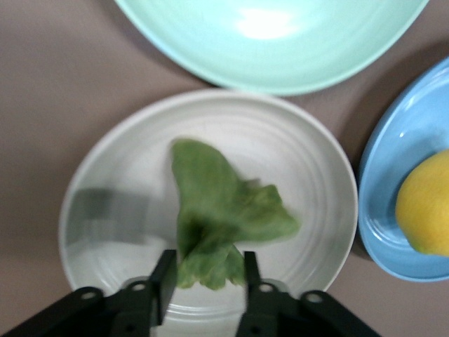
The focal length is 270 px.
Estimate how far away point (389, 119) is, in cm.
18.3
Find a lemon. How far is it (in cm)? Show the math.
Position in the image: (423, 196)
Edges: (422, 162), (422, 253)
Size in pixels = 253 - 162 = 91 px
True size ≈ 6.7 cm
Distance from the camera = focal length * true size / size in pixels = 270 * 6.7 / 91 = 19.9 cm
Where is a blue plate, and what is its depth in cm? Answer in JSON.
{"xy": [412, 131], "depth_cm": 20.2}
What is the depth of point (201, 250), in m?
0.165
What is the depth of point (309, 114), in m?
0.188
